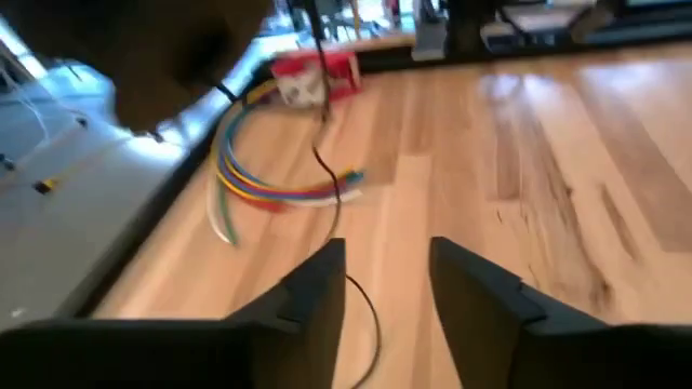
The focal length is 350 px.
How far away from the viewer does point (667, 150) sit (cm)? 34.2
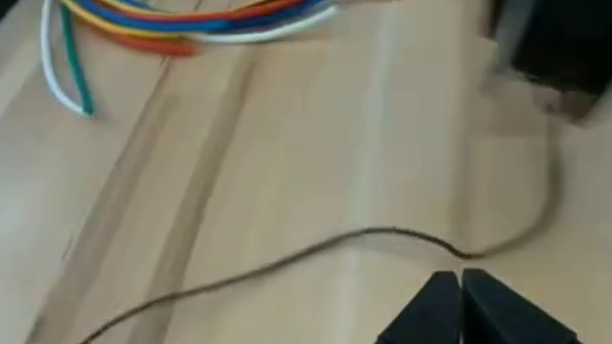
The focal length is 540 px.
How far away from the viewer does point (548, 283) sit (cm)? 18.2
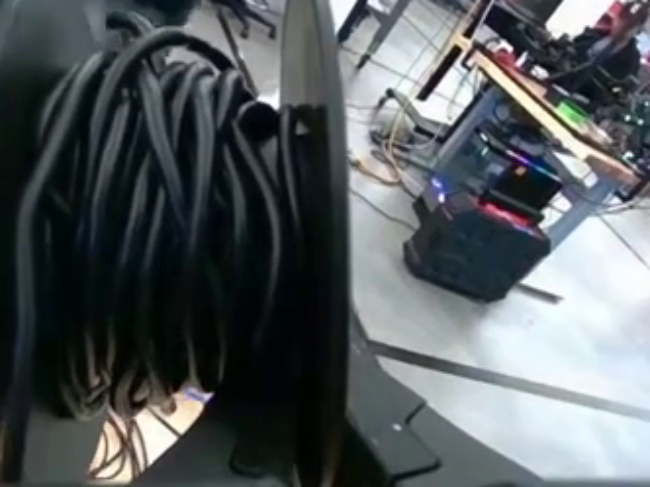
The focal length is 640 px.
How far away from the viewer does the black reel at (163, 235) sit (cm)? 9.1
